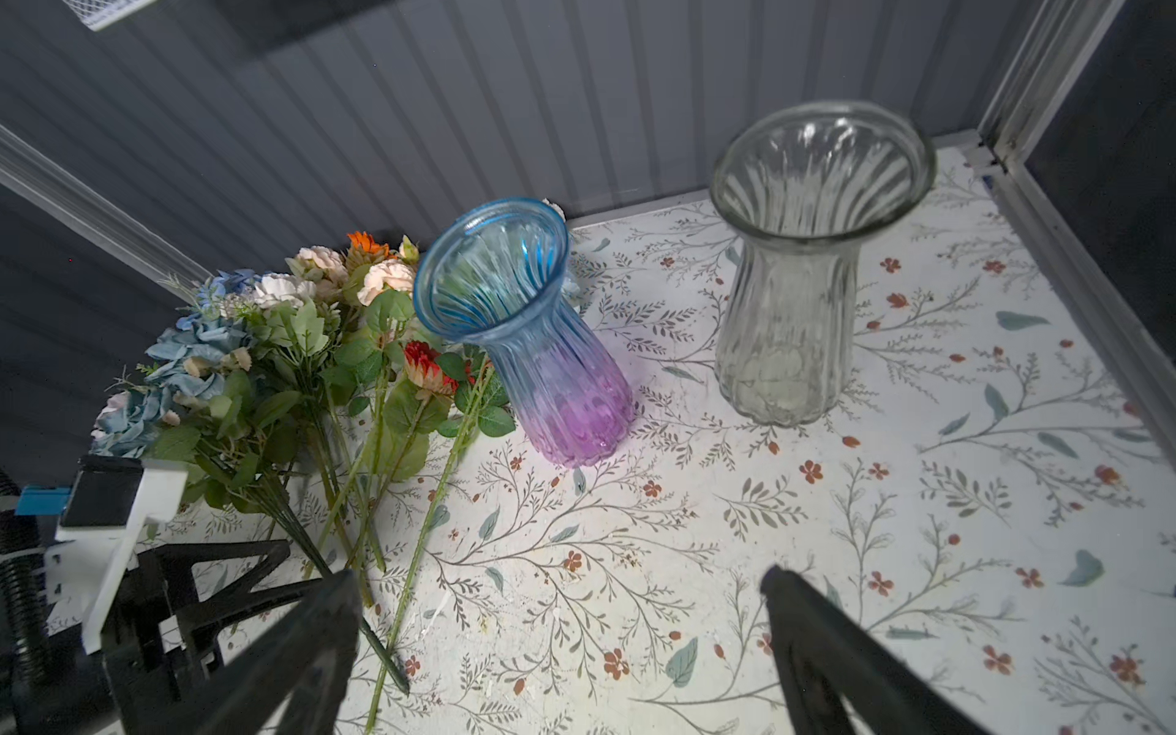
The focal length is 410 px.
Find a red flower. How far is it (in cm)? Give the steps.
Position in the image: (422, 369)
Endpoints: (410, 342), (440, 394)
Size in the image = sqrt((440 - 410)**2 + (394 - 342)**2) = 60 px
Real size ~ 6.2 cm
Depth = focal length * real size / size in the image = 410 * 6.2 / 60 = 42.4 cm
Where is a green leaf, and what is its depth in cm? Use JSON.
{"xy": [680, 667], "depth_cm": 29.8}
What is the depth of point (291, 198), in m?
0.61
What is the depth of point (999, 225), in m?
0.38
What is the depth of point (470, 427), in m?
0.45
